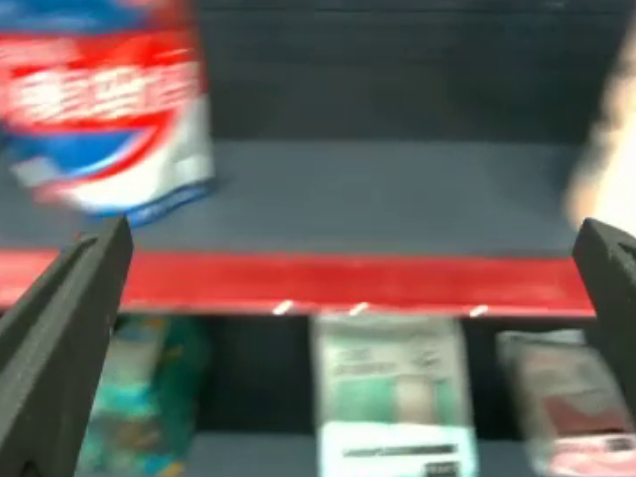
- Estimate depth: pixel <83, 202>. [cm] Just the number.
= 40
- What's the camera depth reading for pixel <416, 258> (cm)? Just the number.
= 39
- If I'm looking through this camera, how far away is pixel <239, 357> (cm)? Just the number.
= 79
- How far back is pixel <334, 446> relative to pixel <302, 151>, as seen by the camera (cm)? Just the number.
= 15
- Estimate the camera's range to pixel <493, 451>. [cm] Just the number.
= 70
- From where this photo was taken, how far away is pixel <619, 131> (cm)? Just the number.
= 36
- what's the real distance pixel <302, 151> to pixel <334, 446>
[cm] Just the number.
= 34
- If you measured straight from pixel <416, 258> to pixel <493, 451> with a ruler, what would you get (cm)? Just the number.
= 42
